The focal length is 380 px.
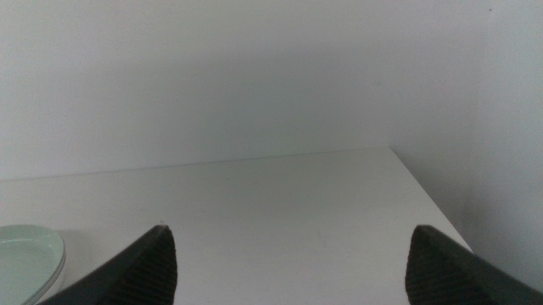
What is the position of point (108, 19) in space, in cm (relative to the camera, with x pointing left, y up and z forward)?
(22.9, 19.6, 55.9)

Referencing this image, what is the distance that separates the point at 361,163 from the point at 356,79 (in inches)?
5.28

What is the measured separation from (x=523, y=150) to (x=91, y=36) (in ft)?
2.091

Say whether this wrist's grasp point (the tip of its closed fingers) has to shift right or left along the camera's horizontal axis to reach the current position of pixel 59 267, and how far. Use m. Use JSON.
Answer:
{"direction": "left", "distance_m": 0.218}

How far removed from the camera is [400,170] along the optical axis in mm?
577

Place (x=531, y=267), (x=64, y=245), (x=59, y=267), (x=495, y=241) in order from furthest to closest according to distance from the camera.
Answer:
(x=495, y=241)
(x=531, y=267)
(x=64, y=245)
(x=59, y=267)

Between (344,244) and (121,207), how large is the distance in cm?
31.7

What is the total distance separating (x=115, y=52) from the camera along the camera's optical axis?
578mm

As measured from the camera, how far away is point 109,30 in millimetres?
565

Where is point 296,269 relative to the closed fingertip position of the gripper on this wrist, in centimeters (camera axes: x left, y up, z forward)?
(-2.4, -8.6, 27.2)

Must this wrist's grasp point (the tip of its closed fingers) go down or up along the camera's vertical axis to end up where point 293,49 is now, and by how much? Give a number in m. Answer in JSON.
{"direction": "up", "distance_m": 0.193}

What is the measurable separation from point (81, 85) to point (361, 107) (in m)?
0.446

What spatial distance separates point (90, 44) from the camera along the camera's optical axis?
572 mm

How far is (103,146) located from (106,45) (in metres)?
0.169

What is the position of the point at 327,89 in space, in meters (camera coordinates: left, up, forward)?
(-0.098, 0.105, 0.616)

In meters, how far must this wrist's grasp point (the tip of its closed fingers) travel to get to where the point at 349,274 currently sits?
0.283

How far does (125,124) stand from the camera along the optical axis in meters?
0.627

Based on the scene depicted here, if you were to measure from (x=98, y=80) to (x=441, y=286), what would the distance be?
60.1 cm

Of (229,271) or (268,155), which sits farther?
(268,155)

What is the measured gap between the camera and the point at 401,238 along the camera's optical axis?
0.426m

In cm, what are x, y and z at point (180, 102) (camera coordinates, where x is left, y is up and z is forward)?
(13.7, 8.4, 61.5)

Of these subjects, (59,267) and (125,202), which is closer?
(59,267)

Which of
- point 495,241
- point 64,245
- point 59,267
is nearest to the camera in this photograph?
point 59,267

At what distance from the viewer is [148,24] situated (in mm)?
564

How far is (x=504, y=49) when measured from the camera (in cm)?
55.7

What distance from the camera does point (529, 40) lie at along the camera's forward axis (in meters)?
0.503

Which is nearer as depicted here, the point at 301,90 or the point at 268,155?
the point at 301,90
